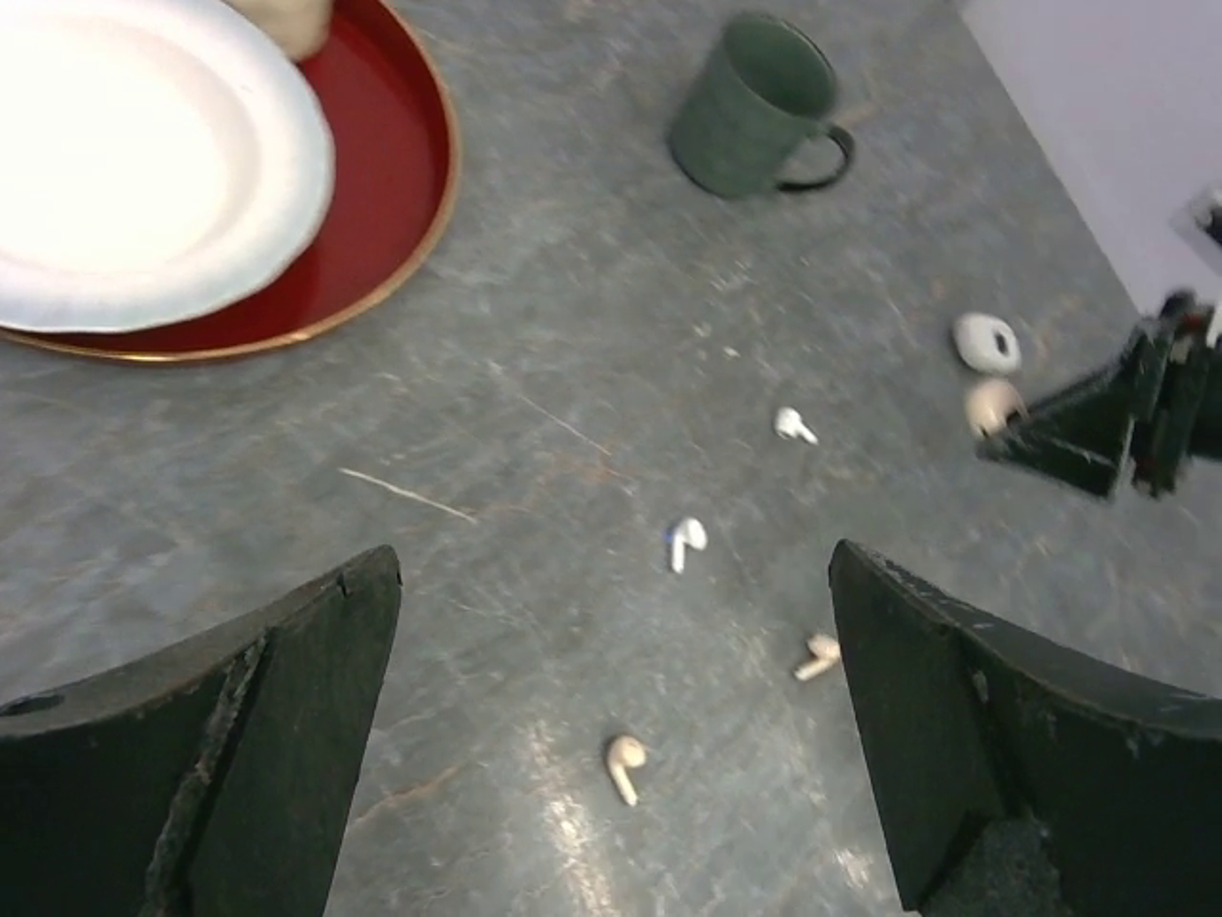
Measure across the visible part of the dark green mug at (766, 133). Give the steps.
Real size ≈ 11.2 cm
Endpoints: (732, 197), (815, 47)
Size in pixels = √((815 − 732)² + (197 − 47)²) = 171 px
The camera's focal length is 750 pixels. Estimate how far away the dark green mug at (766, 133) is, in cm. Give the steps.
Distance = focal length × real size / size in pixels = 750 × 11.2 / 171 = 49.1 cm
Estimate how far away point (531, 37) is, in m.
0.526
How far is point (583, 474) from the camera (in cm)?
41.7
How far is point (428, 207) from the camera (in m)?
0.430
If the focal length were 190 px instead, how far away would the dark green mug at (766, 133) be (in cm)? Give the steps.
Distance = focal length × real size / size in pixels = 190 × 11.2 / 171 = 12.4 cm
